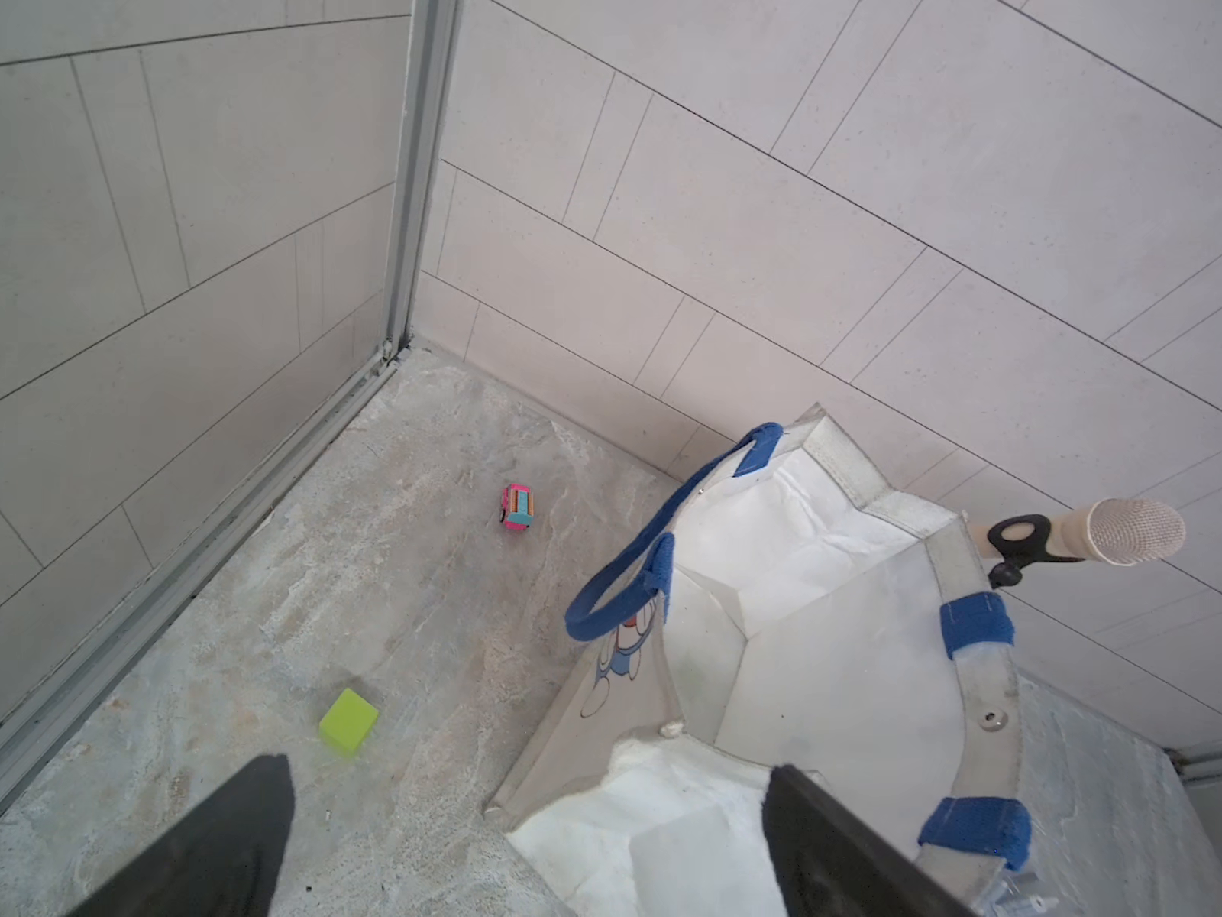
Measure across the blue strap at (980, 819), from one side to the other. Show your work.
Physical size ≈ 2.9 cm
Opposite edges: (971, 852), (987, 797)
Size in the image = √((987 − 971)² + (852 − 797)²) = 57 px
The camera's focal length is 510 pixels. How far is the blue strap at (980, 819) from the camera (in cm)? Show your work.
Depth = focal length × physical size / size in the image = 510 × 2.9 / 57 = 25.9 cm
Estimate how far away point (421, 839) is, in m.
0.35
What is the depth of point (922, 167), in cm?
41.7
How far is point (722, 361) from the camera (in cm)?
57.7
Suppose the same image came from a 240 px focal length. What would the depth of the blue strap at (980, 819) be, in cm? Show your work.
Depth = focal length × physical size / size in the image = 240 × 2.9 / 57 = 12.2 cm
